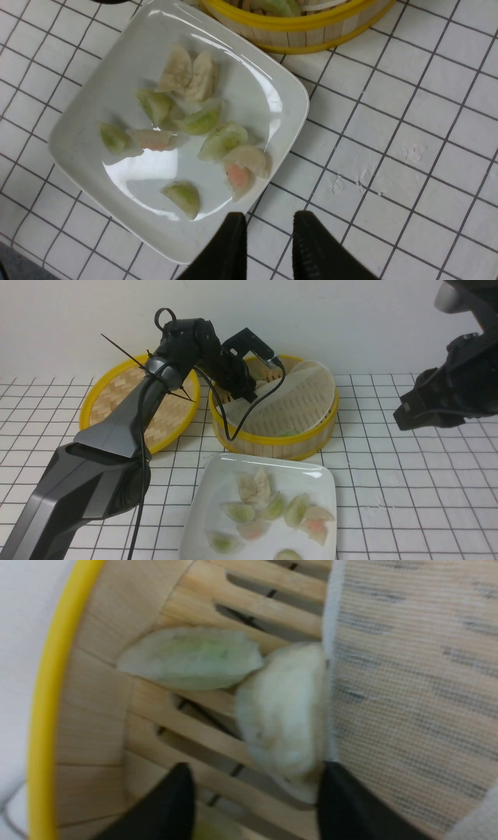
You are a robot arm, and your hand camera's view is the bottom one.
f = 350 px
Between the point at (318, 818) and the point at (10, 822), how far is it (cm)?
roughly 12.8 centimetres
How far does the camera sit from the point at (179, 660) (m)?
Around 0.124 metres.
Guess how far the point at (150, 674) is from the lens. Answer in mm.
Somewhere near 126 millimetres.
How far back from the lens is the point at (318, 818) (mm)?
Roughly 121 millimetres from the viewpoint.
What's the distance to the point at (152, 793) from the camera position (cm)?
Roughly 9.5 centimetres from the viewpoint.
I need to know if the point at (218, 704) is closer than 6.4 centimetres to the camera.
nope
